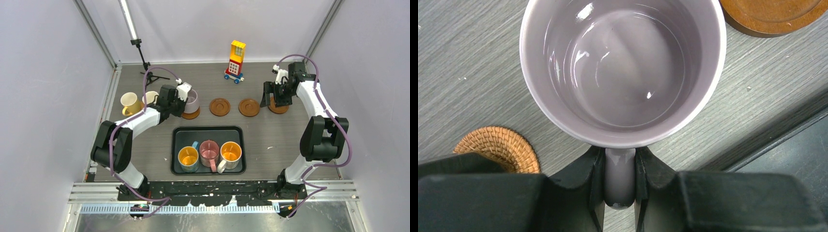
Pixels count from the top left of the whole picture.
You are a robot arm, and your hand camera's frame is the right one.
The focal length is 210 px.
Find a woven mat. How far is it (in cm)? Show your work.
Pixel: (497, 147)
Opposite edges: (466, 135), (538, 160)
Span in the image = sqrt((538 - 466)^2 + (160 - 135)^2) = 76 px
Physical span: about 8.1 cm
Depth = focal length * physical span / span in the image = 210 * 8.1 / 76 = 22.4 cm
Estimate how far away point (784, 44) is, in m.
0.195
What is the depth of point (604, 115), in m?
0.128
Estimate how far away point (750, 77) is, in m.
0.199
